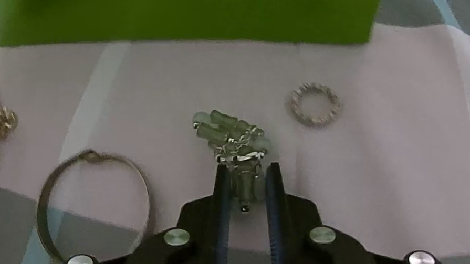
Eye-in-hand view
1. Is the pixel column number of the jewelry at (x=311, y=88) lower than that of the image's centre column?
No.
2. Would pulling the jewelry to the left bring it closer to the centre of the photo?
Yes.
